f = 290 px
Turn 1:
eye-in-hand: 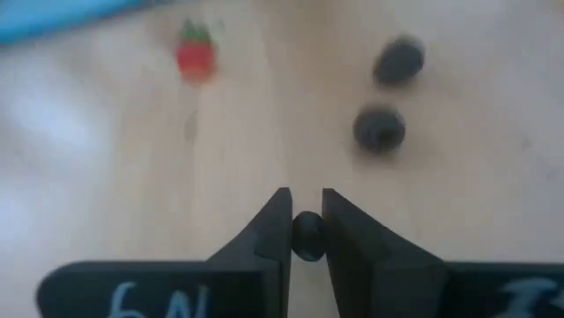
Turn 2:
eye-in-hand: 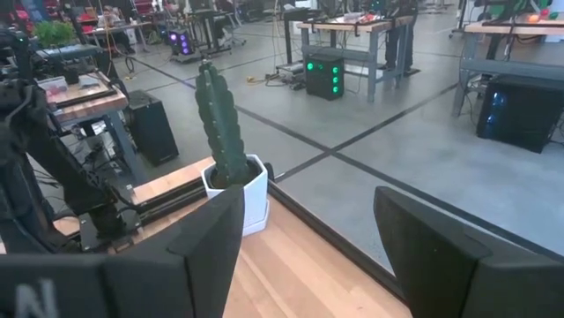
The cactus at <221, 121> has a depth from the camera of 517 millimeters.
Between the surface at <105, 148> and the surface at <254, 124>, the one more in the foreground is the surface at <105, 148>.
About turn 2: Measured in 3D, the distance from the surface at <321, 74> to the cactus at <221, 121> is 3235 millimeters.
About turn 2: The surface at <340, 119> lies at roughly 3089 millimeters from the camera.
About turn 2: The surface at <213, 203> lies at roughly 89 millimeters from the camera.
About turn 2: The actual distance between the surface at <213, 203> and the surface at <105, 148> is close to 2940 millimeters.
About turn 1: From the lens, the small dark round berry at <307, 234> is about 93 millimeters away.
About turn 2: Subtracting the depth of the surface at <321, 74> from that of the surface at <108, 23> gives 1445 millimeters.
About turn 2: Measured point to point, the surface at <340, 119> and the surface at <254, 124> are 948 millimeters apart.
